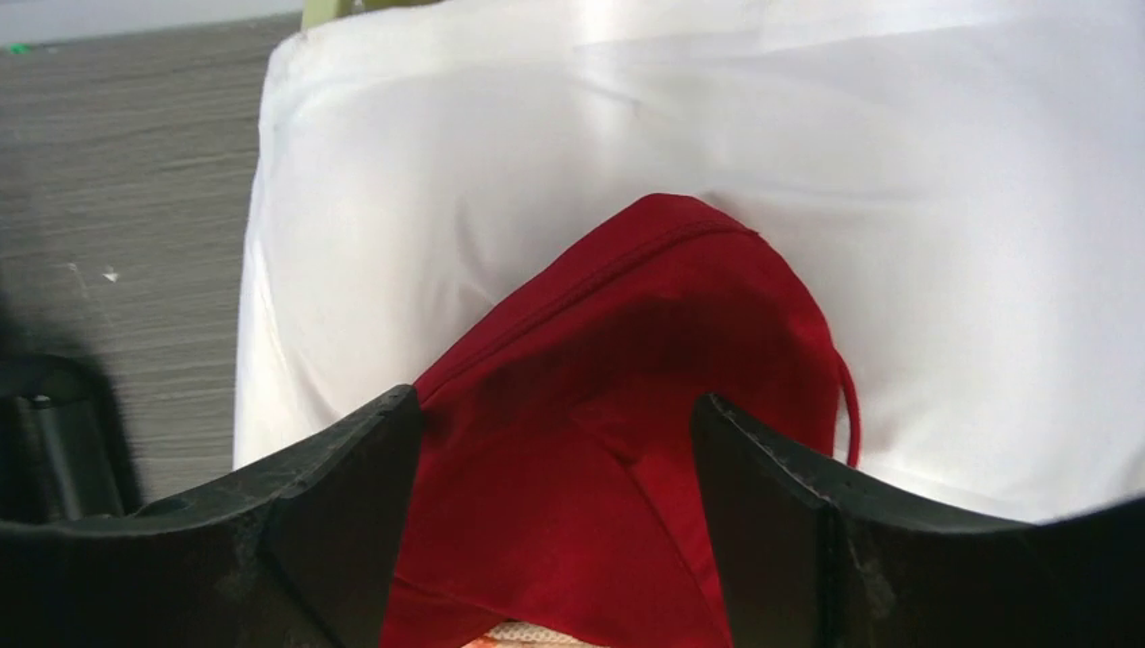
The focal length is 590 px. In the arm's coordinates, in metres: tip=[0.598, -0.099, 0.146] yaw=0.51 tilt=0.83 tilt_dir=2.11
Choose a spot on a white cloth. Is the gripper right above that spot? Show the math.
White cloth: pixel (912, 134)
Where the gripper would land: (554, 400)
Gap right in the image ≈ 0.087 m
Gap up in the image ≈ 0.065 m
Image right, in the arm's axes = (cos(yaw), sin(yaw)) = (cos(0.51), sin(0.51)) = (0.873, 0.488)
Image up, in the arm's axes = (-sin(yaw), cos(yaw)) = (-0.488, 0.873)
Move = gap right × image right + gap up × image up = 0.087 × (0.873, 0.488) + 0.065 × (-0.488, 0.873) = (0.044, 0.099) m
Target = tip + move = (0.598, -0.099) + (0.044, 0.099) = (0.642, 0.000) m
Distance to move = √(0.044² + 0.099²) = 0.108 m
Lined up (within 0.02 m)? 0.108 ≥ 0.02, so no
